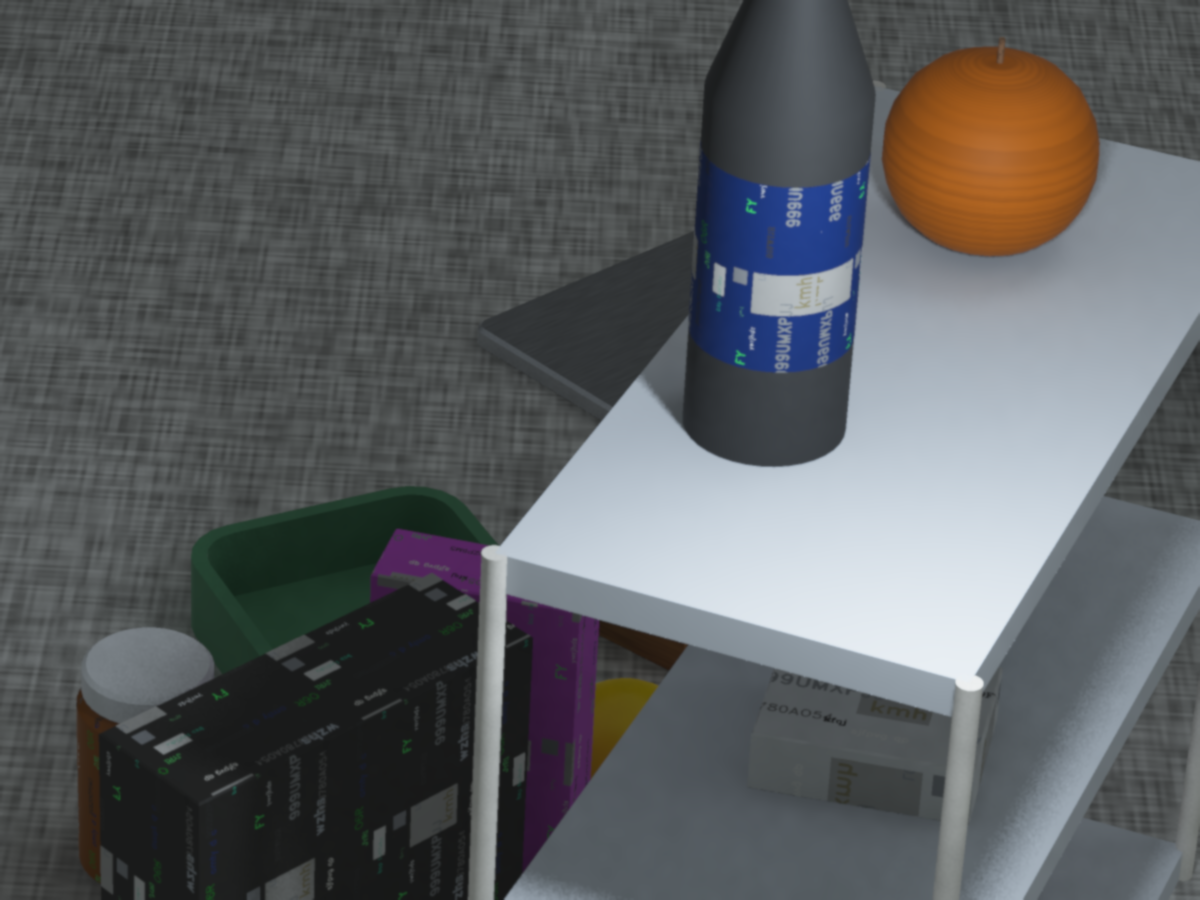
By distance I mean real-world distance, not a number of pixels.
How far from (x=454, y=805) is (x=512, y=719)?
0.135 feet

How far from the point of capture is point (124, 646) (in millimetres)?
1963

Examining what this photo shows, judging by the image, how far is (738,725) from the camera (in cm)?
180.3

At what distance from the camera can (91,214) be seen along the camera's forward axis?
2491mm

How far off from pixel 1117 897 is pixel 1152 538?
0.171 m

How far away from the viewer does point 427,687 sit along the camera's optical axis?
177.7 centimetres

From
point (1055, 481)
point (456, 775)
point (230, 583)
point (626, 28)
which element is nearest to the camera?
point (1055, 481)

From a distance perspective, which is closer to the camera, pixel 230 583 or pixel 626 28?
pixel 230 583

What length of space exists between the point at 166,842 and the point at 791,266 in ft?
1.112

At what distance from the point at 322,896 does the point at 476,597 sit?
15.5cm

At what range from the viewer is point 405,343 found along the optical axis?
2.392m

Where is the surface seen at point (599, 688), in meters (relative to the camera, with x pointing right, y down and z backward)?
(0.000, 0.105, -2.028)

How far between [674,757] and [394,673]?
11.4cm

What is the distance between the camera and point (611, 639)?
2.168m

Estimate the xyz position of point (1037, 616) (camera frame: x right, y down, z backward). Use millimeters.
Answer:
(179, 68, -1878)

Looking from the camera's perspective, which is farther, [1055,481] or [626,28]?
[626,28]

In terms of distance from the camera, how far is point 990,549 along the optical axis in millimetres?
1612

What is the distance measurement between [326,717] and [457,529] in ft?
1.435

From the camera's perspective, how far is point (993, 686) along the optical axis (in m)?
1.788

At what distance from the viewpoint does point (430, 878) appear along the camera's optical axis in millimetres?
1830

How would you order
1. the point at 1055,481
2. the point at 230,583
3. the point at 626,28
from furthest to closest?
1. the point at 626,28
2. the point at 230,583
3. the point at 1055,481

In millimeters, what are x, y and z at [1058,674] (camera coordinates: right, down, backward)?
(184, 90, -1843)
